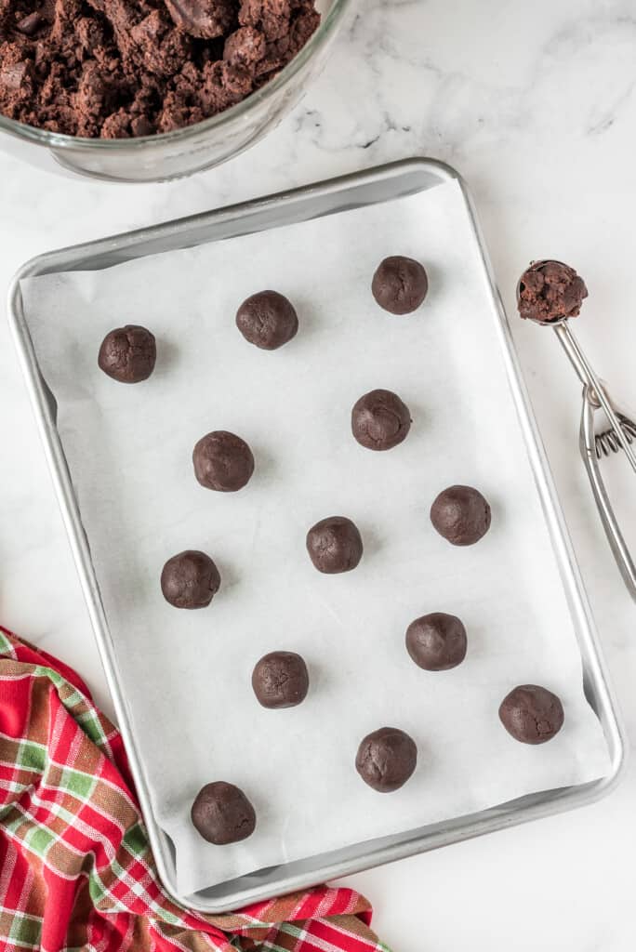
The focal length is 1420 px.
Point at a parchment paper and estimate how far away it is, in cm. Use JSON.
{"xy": [279, 516], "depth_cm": 99.1}
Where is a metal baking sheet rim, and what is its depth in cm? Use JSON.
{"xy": [563, 547], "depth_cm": 97.6}
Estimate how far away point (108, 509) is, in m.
0.982
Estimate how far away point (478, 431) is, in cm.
99.0
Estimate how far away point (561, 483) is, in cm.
100.1
